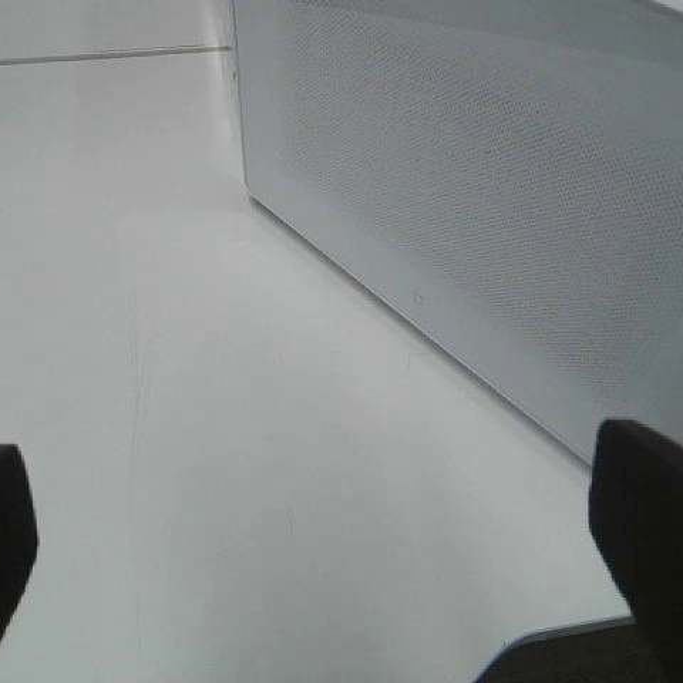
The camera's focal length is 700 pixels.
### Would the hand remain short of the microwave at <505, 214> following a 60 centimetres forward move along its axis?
nope

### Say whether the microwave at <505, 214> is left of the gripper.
nope

